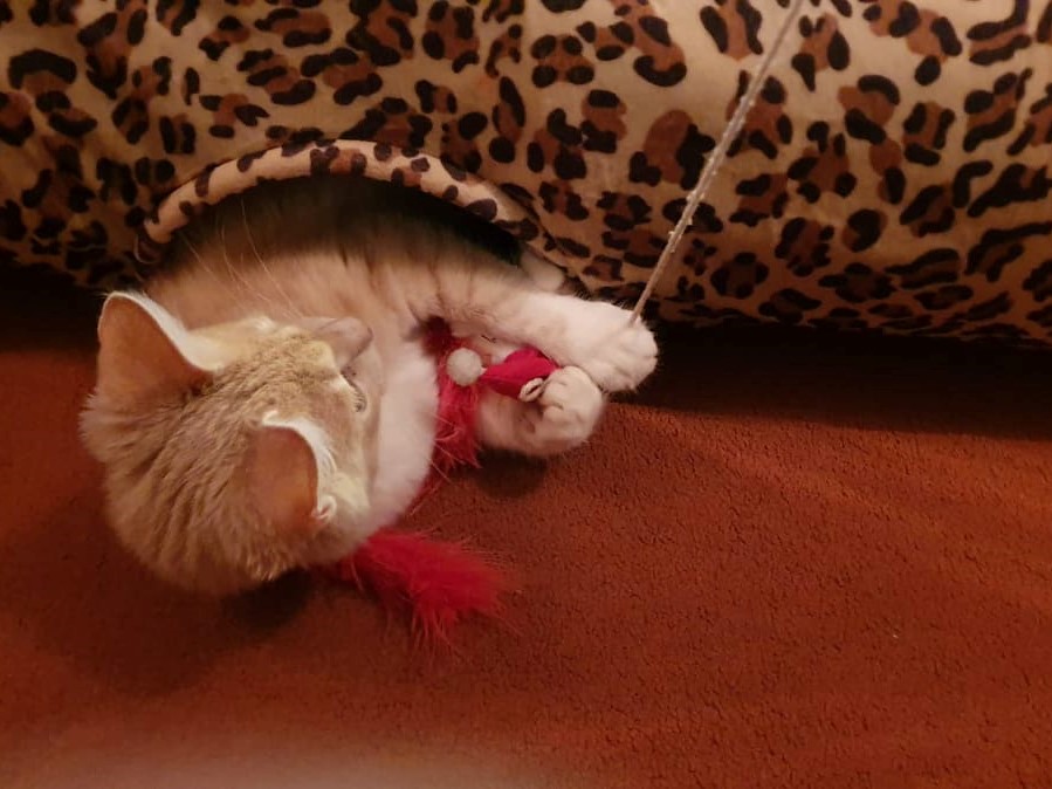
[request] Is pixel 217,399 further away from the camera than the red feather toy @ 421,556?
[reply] No.
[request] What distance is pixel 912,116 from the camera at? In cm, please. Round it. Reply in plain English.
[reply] Pixel 912,116 has a depth from the camera of 52 cm.
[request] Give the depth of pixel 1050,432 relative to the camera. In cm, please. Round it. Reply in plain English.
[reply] In this image, the depth of pixel 1050,432 is roughly 62 cm.
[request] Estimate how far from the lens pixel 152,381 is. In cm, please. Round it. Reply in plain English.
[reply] Along the camera's viewing axis, pixel 152,381 is 50 cm out.
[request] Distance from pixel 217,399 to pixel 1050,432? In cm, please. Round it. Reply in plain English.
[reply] Between pixel 1050,432 and pixel 217,399, the distance is 34 cm.
